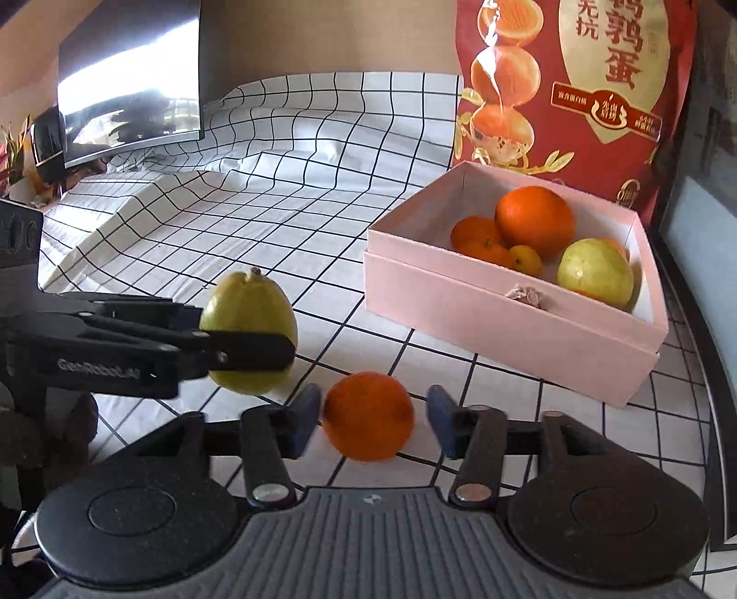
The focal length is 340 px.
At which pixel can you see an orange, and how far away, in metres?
(367, 416), 0.147 metres

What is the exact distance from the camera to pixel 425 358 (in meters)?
0.219

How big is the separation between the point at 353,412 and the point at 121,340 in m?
0.102

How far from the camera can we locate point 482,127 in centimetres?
32.9

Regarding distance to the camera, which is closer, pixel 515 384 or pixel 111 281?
pixel 515 384

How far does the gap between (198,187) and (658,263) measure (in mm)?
633

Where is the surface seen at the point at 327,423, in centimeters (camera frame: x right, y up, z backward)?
(-2.0, -5.3, -15.3)

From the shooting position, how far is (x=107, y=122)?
0.507m

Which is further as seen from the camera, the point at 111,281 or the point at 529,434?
the point at 111,281

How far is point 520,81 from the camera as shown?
0.873ft

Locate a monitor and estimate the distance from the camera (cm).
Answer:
[131, 83], 42.5 cm

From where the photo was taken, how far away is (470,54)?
0.955 feet

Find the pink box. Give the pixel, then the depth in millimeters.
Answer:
(507, 318), 189 millimeters

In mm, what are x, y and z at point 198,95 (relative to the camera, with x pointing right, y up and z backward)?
(-258, 319, -389)

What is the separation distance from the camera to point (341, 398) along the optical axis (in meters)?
0.152

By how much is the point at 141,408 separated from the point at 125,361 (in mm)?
122

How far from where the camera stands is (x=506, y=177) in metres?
0.318

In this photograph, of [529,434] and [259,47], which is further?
[259,47]

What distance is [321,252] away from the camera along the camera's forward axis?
32.2 cm

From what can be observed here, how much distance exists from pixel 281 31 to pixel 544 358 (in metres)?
0.591
